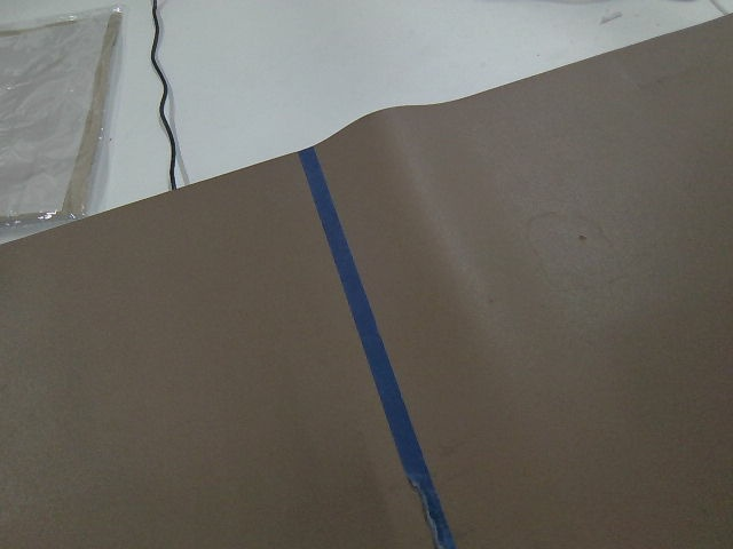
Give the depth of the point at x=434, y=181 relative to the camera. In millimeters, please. Around 306 mm.
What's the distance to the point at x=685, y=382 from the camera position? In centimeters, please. Around 23.8 cm.
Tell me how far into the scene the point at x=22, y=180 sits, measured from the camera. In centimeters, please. Around 47.1 cm.
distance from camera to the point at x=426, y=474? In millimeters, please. Around 234 mm.
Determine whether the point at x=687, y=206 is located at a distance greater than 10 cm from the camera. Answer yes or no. Yes.
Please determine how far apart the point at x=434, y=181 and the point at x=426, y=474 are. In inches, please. Around 6.3 in.
